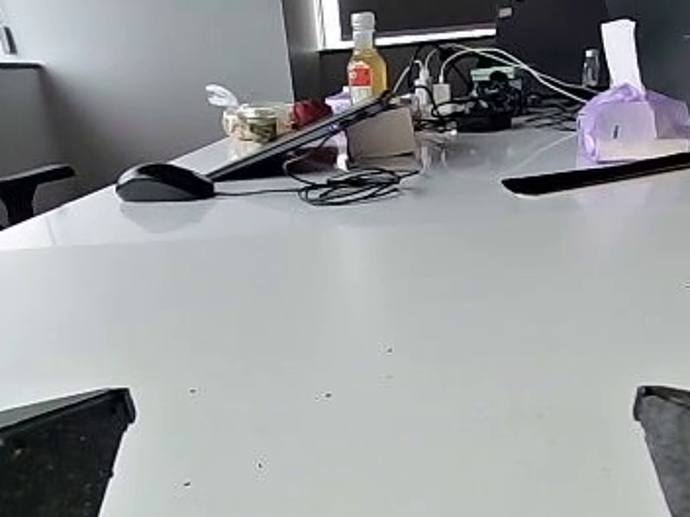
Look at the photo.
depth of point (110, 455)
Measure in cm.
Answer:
about 9.2 cm
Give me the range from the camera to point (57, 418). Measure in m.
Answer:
about 0.078 m
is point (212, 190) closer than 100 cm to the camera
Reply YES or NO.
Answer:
YES
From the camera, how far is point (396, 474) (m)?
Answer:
about 0.186 m
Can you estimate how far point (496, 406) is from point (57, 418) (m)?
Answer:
about 0.179 m
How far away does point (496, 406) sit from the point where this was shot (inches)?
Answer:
about 8.8 in
